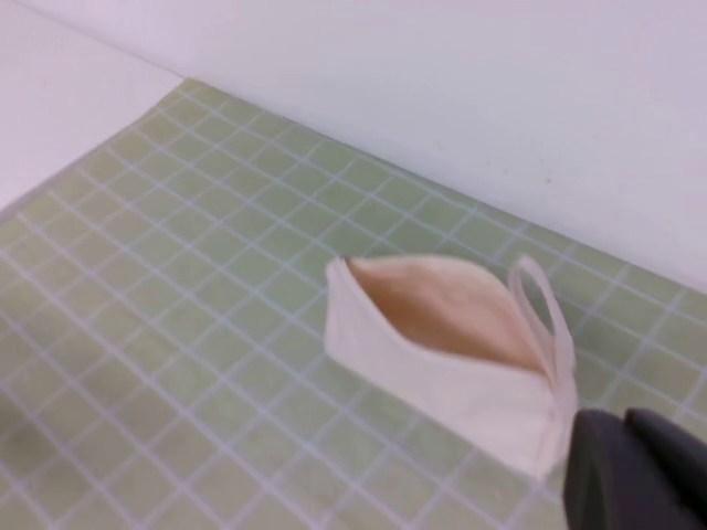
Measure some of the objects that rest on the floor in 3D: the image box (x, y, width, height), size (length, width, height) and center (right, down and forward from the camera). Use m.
white fabric basket: [325, 256, 253, 222], [0.198, 0.172, 0.111], [0.065, 0.041, 0.503] m

